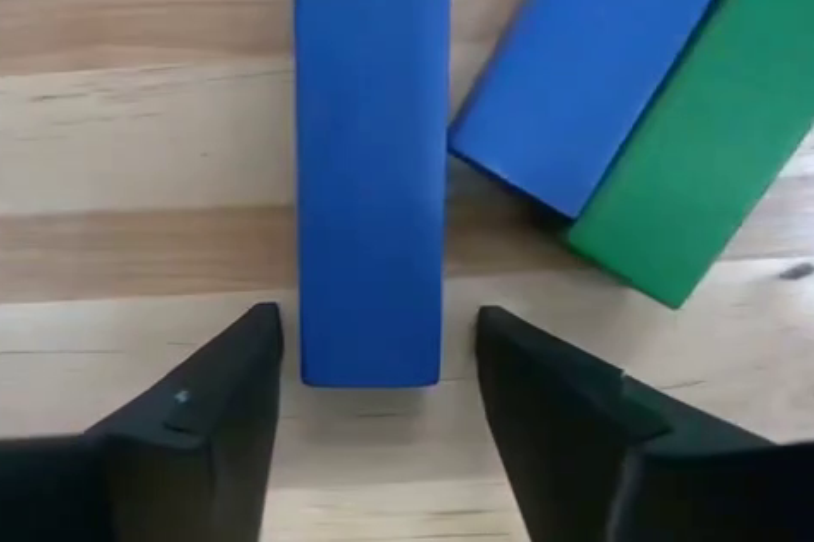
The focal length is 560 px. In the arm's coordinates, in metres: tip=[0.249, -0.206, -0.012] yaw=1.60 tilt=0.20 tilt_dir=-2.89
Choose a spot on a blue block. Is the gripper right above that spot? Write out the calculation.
Blue block: pixel (371, 148)
Spot straight below the gripper: (394, 328)
Offset right in the image ≈ -0.006 m
Offset up in the image ≈ 0.035 m
Image right, in the arm's axes = (cos(yaw), sin(yaw)) = (cos(1.60), sin(1.60)) = (-0.029, 1.000)
Image up, in the arm's axes = (-sin(yaw), cos(yaw)) = (-1.000, -0.029)
Move = offset right × image right + offset up × image up = -0.006 × (-0.029, 1.000) + 0.035 × (-1.000, -0.029) = (-0.035, -0.007) m
New position = tip + move = (0.249, -0.206) + (-0.035, -0.007) = (0.214, -0.213) m
Distance to move = √((-0.035)² + (-0.007)²) = 0.036 m
Lined up (within 0.02 m)? 0.036 ≥ 0.02, so no
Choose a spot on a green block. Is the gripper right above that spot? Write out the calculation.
Green block: pixel (742, 114)
Spot straight below the gripper: (394, 328)
Offset right in the image ≈ 0.053 m
Offset up in the image ≈ 0.040 m
Image right, in the arm's axes = (cos(yaw), sin(yaw)) = (cos(1.60), sin(1.60)) = (-0.029, 1.000)
Image up, in the arm's axes = (-sin(yaw), cos(yaw)) = (-1.000, -0.029)
Move = offset right × image right + offset up × image up = 0.053 × (-0.029, 1.000) + 0.040 × (-1.000, -0.029) = (-0.042, 0.052) m
New position = tip + move = (0.249, -0.206) + (-0.042, 0.052) = (0.207, -0.154) m
Distance to move = √((-0.042)² + 0.052²) = 0.067 m
Lined up (within 0.02 m)? 0.067 ≥ 0.02, so no
